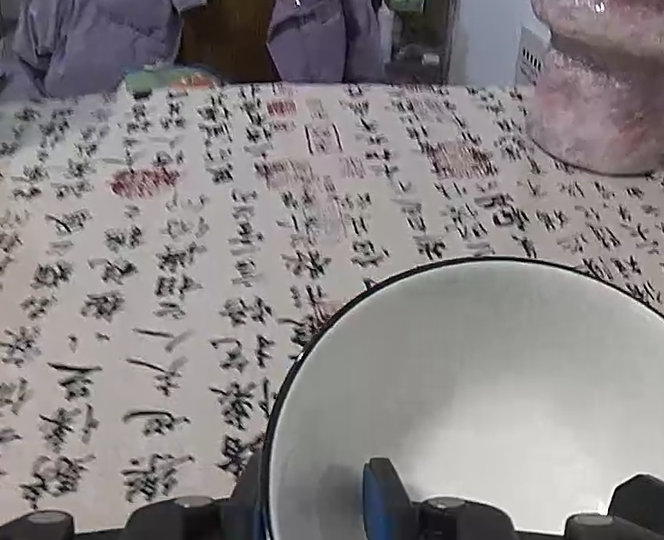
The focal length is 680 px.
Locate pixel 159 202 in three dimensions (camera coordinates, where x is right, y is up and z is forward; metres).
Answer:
(-0.107, 0.042, 0.408)

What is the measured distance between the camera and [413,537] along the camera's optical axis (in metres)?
0.100

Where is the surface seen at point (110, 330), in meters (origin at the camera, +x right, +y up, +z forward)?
(-0.106, -0.028, 0.310)

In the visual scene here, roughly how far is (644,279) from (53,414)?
319 mm

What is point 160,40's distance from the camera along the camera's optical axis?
40.37 inches

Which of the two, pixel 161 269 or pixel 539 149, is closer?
pixel 161 269

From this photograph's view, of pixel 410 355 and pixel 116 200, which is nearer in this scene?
pixel 410 355

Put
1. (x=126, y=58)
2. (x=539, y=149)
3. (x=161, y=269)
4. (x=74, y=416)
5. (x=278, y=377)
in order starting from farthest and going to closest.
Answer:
1. (x=126, y=58)
2. (x=539, y=149)
3. (x=161, y=269)
4. (x=278, y=377)
5. (x=74, y=416)

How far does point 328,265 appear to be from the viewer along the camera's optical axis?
35.9cm

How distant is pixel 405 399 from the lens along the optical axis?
16.4cm

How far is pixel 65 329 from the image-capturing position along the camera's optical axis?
309mm

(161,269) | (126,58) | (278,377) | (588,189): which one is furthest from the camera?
(126,58)

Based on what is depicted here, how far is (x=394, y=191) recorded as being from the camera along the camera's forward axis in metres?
0.427

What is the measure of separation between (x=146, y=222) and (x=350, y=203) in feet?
0.406

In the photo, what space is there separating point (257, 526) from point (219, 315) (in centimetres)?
22.3

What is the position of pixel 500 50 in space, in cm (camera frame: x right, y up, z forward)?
(41.8, 55.0, 158.6)

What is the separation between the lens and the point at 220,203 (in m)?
0.408

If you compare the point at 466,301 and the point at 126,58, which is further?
the point at 126,58

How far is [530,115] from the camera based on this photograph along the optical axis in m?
0.504

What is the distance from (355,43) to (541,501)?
1.045 meters

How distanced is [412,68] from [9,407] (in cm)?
190.9

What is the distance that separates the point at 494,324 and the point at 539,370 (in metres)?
0.018

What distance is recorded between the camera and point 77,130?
1.622ft
